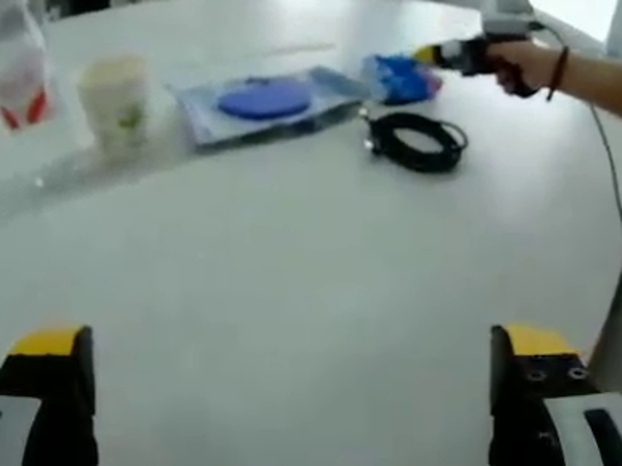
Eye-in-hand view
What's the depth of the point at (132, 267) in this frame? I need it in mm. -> roughly 201 mm
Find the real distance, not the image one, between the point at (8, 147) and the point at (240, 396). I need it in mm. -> roughly 354 mm
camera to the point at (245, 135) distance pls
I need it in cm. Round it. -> roughly 32 cm
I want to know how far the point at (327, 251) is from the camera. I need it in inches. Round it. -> roughly 9 in
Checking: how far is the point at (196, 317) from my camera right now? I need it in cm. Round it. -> roughly 19 cm
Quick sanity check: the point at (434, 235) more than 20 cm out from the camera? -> yes
